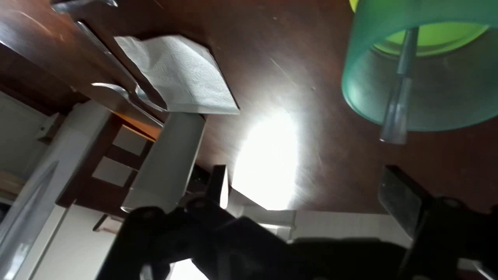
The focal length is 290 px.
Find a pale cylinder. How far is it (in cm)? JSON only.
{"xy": [167, 163], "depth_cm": 49.4}
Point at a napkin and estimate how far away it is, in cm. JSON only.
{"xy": [183, 74], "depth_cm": 44.5}
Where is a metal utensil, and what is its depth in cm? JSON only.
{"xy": [399, 105], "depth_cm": 19.3}
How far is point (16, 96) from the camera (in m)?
2.699
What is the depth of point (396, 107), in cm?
19.2
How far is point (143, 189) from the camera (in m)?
0.464
